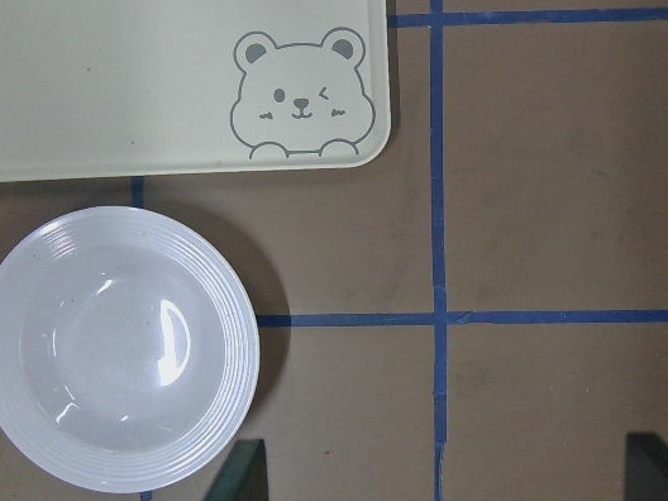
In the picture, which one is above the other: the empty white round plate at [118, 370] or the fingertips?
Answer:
The empty white round plate at [118, 370].
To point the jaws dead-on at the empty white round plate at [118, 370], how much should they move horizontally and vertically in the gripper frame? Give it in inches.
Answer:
9.5in left, then 3.1in down.
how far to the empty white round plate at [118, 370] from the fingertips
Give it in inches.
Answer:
~15.8in.
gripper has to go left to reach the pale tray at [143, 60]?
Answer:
Yep.
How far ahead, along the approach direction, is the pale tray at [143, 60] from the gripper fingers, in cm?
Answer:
~32.5cm.
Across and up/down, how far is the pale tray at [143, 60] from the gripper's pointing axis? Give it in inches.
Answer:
8.6in left, then 6.7in up.
